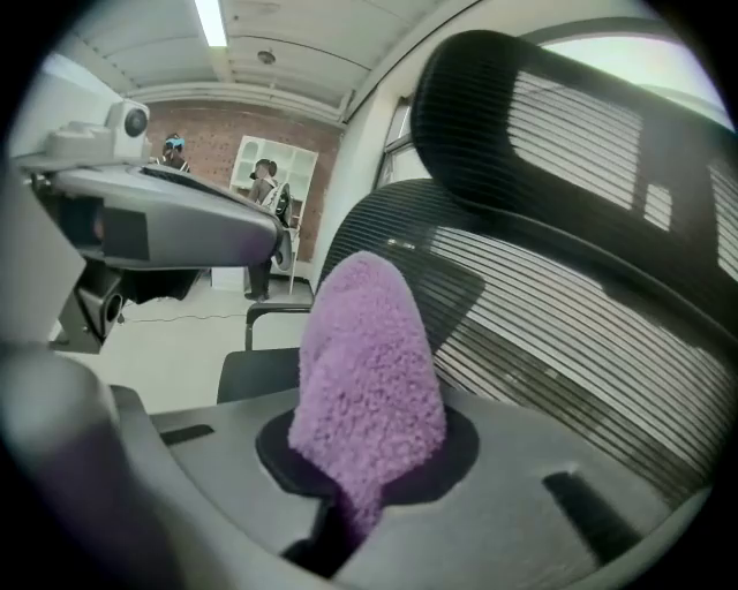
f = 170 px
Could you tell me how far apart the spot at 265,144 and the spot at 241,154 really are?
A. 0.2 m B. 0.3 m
B. 0.3 m
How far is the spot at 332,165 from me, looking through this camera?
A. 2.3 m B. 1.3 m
A. 2.3 m
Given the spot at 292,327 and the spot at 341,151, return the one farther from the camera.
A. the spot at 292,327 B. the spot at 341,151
B. the spot at 341,151
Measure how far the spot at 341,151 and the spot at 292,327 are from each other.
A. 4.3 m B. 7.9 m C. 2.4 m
C. 2.4 m
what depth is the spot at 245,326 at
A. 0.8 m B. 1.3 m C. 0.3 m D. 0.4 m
B. 1.3 m
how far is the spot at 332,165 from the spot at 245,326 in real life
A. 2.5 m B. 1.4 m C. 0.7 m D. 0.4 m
A. 2.5 m
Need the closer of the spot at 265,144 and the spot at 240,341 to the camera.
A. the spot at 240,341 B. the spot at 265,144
A. the spot at 240,341
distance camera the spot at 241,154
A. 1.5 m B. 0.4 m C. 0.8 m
A. 1.5 m
